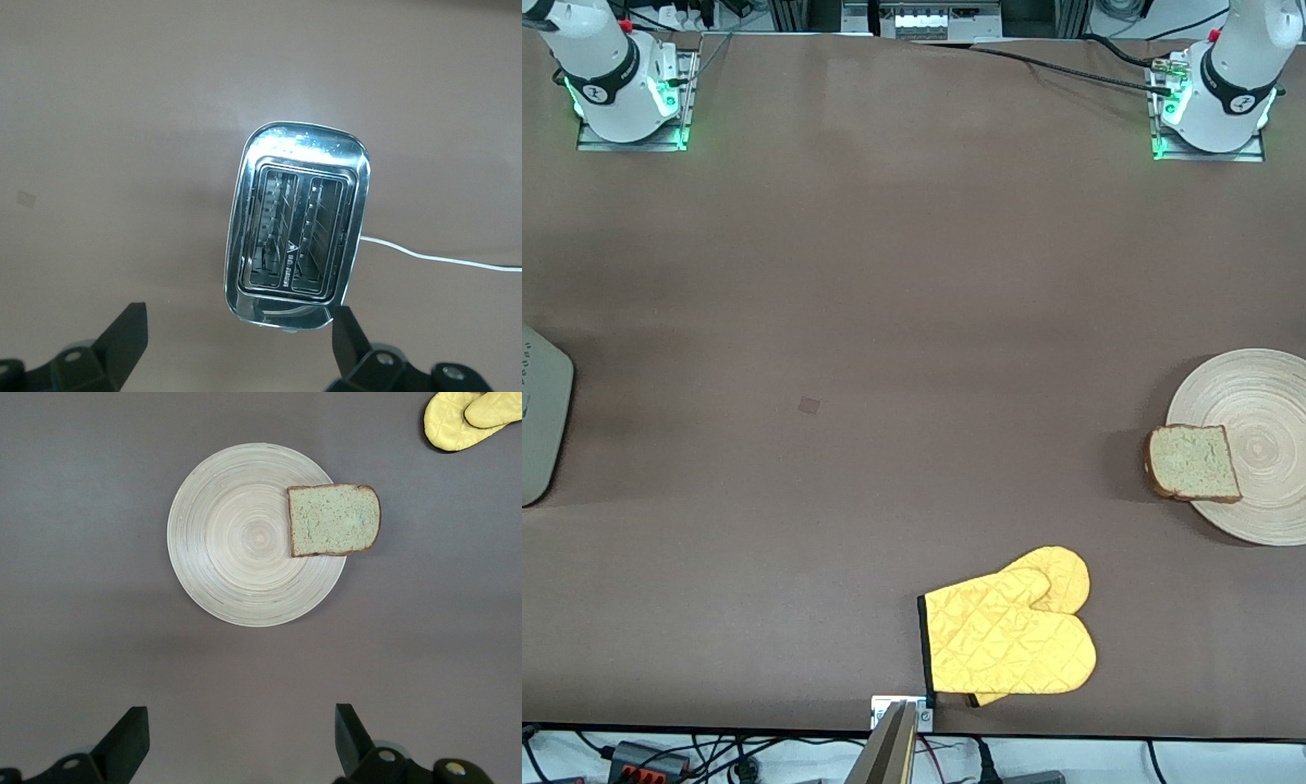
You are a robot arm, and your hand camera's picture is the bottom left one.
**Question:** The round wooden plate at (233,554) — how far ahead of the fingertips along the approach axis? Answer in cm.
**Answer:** About 40.2cm, forward only.

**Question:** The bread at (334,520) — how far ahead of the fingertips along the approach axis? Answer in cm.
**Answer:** About 34.6cm, forward only.

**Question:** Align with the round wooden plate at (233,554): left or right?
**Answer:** Left, as far as I can tell.

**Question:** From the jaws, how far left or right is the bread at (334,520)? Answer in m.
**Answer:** About 0.121m right.

